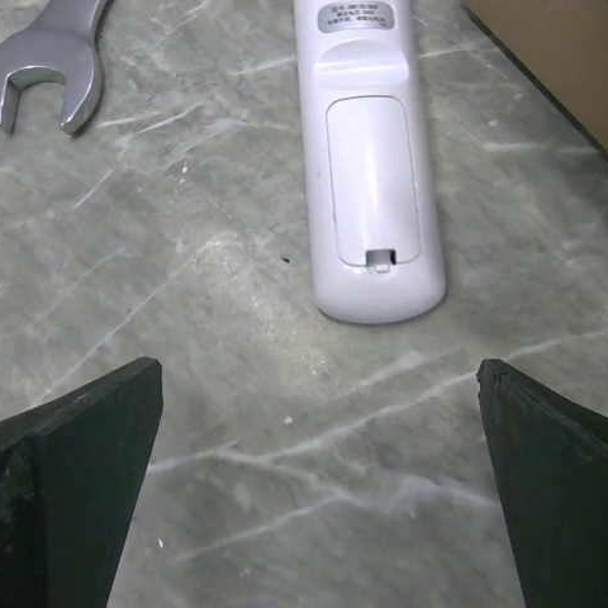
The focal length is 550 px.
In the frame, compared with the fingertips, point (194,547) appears lower.
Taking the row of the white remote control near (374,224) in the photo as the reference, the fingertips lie below it.
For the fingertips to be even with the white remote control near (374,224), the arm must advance 0.053 metres.
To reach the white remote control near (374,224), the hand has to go right.
